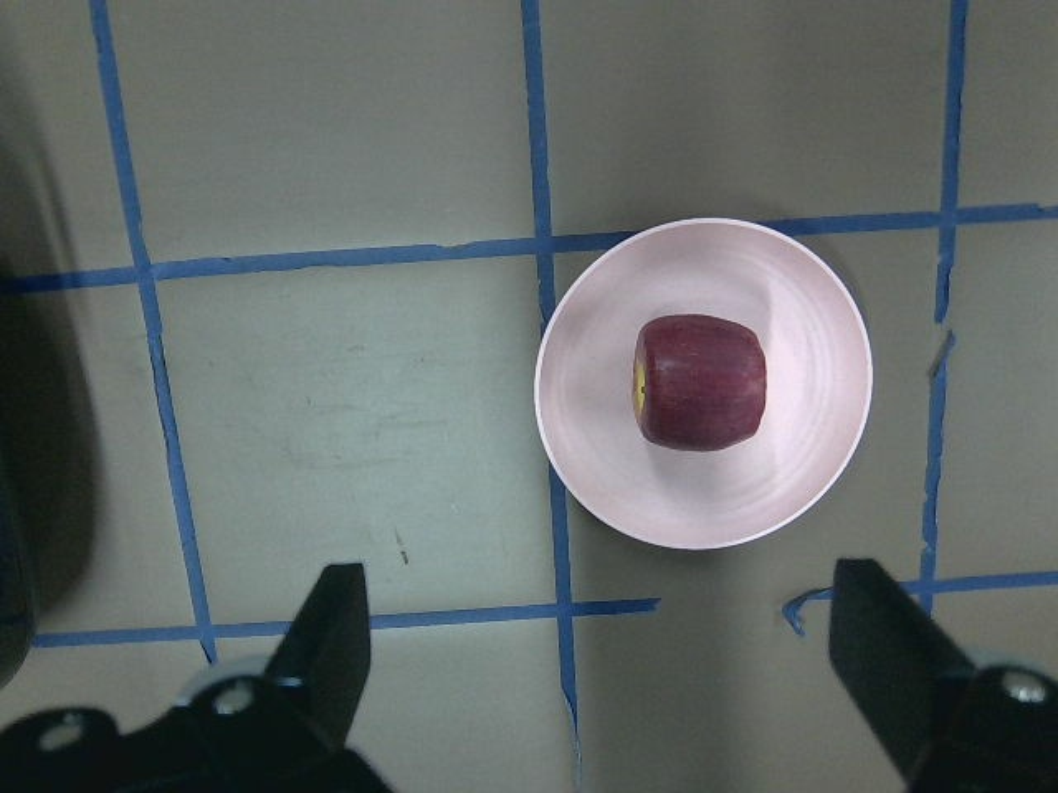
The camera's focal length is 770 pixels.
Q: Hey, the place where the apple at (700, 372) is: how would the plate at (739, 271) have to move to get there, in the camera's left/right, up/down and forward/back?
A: left: 3.6 centimetres, then down: 6.1 centimetres, then back: 6.0 centimetres
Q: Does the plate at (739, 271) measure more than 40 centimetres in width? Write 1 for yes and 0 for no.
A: 0
